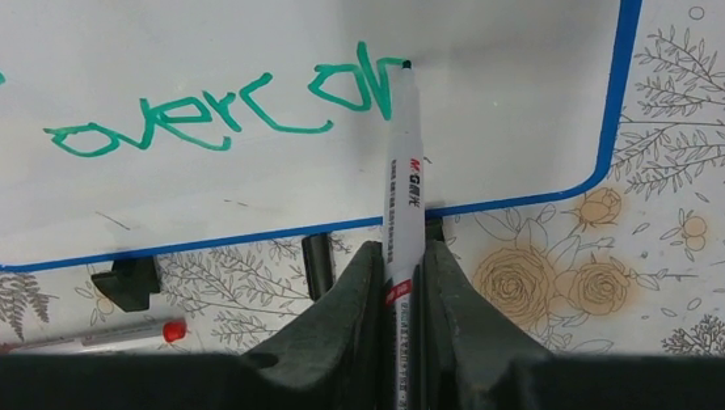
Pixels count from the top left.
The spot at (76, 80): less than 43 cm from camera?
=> yes
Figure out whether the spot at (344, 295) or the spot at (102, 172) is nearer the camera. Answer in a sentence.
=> Of the two, the spot at (102, 172) and the spot at (344, 295), the one nearest the camera is the spot at (344, 295).
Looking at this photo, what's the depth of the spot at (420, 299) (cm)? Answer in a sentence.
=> Along the camera's viewing axis, the spot at (420, 299) is 11.3 cm out.
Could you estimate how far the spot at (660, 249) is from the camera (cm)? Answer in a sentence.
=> The spot at (660, 249) has a depth from the camera of 25.7 cm.
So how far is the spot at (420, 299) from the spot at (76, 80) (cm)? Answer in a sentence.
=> Measured point to point, the spot at (420, 299) and the spot at (76, 80) are 13.8 cm apart.
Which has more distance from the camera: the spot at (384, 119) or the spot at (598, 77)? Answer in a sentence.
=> For the spot at (598, 77) versus the spot at (384, 119), the deeper object is the spot at (384, 119).
